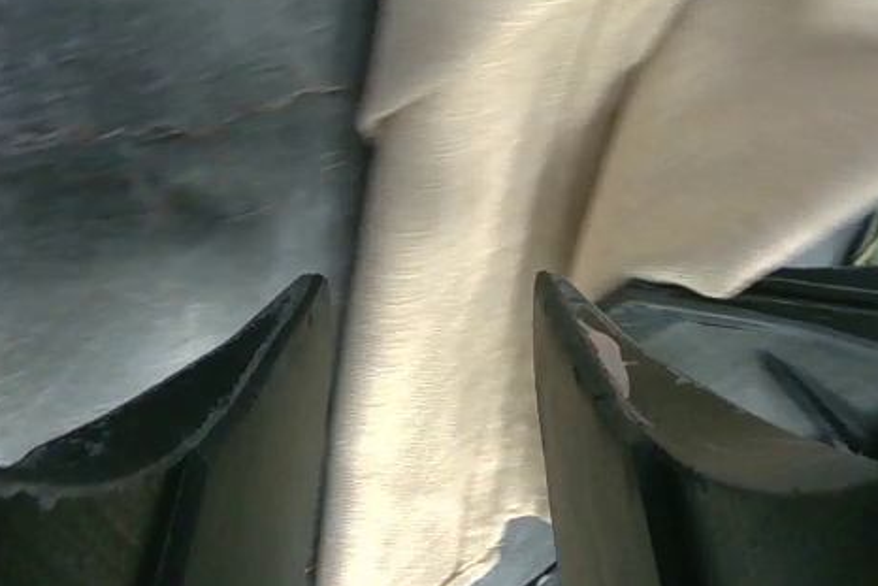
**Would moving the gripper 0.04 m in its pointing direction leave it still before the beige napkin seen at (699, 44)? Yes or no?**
Yes

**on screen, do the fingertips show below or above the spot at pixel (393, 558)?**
Above

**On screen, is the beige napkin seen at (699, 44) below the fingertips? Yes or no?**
No

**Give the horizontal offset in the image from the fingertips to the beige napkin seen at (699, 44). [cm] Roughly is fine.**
Right by 6 cm

